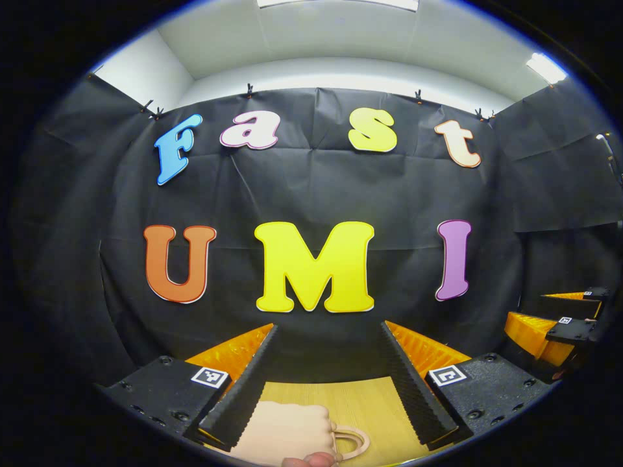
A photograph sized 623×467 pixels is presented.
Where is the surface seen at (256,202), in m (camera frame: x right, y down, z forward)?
(-0.157, -0.099, 0.566)

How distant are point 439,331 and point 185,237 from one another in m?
0.870

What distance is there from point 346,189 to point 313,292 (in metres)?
0.342

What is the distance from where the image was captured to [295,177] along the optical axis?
0.581 metres

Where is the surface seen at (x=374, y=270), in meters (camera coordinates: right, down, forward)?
(0.172, 0.115, 0.536)

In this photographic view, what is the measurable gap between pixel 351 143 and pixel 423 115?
0.388 m

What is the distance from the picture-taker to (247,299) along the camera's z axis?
52.4 cm

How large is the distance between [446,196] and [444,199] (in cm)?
1.9

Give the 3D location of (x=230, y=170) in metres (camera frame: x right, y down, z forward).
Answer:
(-0.259, -0.223, 0.583)

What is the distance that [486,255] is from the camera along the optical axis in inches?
20.25

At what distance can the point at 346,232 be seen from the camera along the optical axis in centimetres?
55.2

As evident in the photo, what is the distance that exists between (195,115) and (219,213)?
54.1 cm

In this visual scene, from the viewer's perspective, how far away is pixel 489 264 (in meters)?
0.505

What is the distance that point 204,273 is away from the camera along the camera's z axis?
531 mm

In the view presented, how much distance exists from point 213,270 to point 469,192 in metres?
0.875

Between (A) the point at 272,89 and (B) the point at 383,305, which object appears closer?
(B) the point at 383,305

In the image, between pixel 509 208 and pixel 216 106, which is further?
pixel 216 106

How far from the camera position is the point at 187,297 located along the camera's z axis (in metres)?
0.515

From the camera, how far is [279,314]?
51.6cm

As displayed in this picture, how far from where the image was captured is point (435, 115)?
1.993 feet
